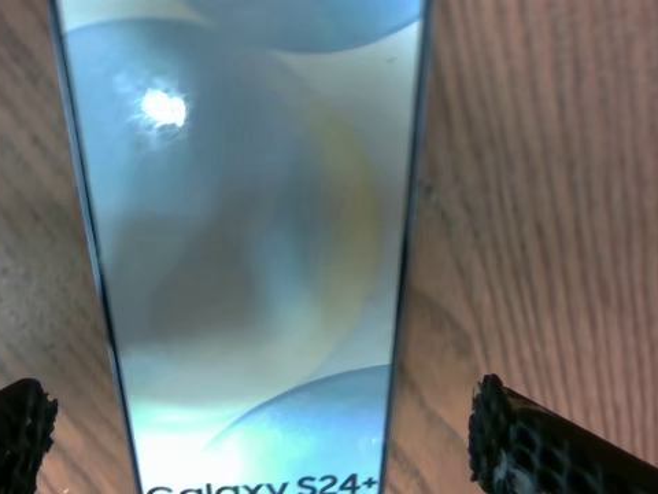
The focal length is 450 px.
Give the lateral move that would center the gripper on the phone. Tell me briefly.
Maybe 0.4 cm to the left.

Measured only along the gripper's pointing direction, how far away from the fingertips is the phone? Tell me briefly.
Roughly 2.8 cm.

